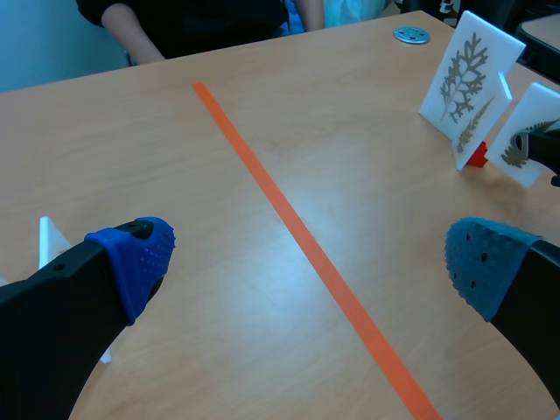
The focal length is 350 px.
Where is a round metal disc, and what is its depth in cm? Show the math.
Pixel: (407, 34)
Endpoints: (393, 33), (429, 36)
Size in pixels = sqrt((429 - 393)^2 + (36 - 33)^2) = 36 px
Real size: about 7.4 cm
Distance from the camera = focal length * real size / size in pixels = 350 * 7.4 / 36 = 71.9 cm
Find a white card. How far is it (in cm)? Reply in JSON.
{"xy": [481, 52], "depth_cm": 41.7}
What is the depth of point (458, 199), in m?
0.421
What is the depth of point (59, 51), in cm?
88.7
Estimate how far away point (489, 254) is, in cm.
9.0
